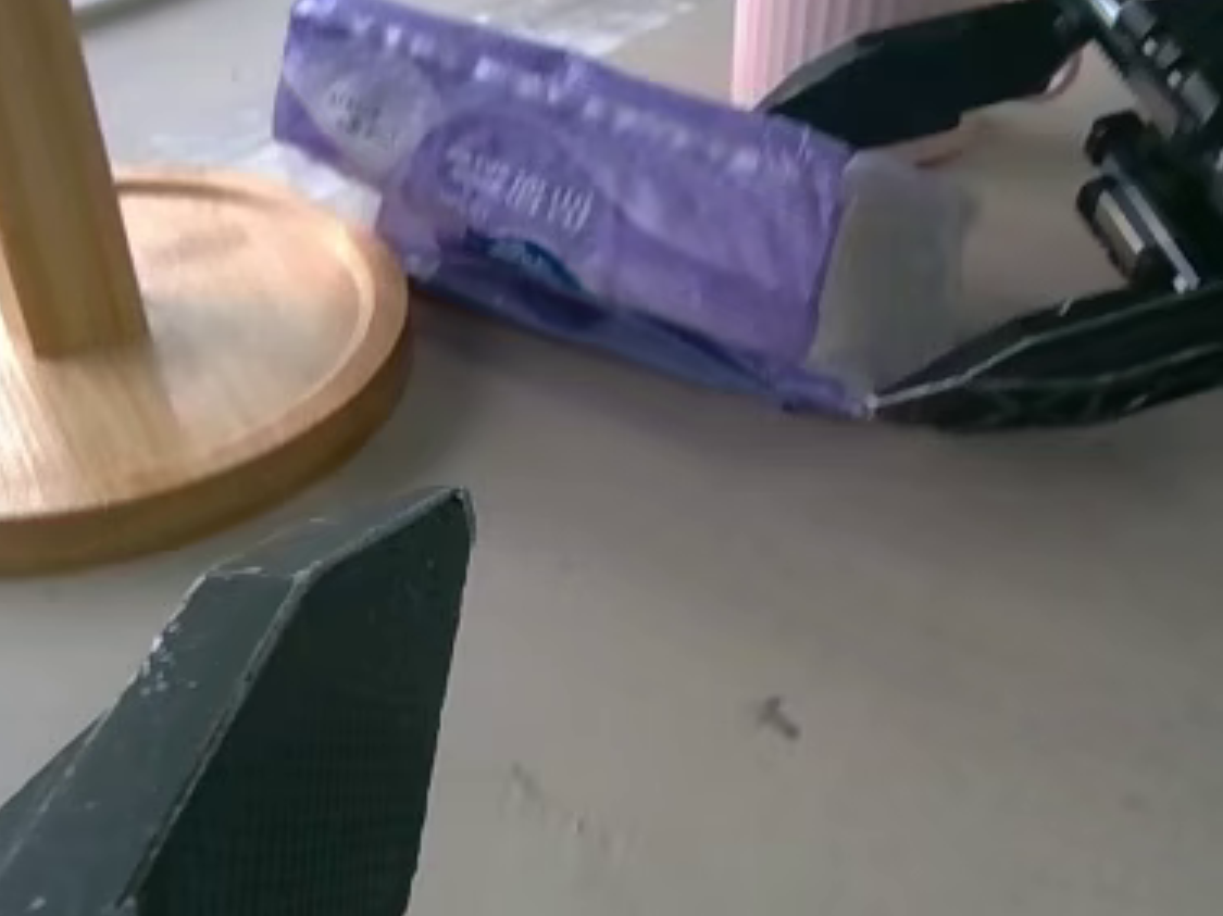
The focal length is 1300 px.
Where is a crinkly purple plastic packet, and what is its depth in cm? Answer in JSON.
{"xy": [644, 220], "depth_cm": 22.5}
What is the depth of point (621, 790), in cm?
18.5
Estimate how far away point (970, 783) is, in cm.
19.4
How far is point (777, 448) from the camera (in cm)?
25.5
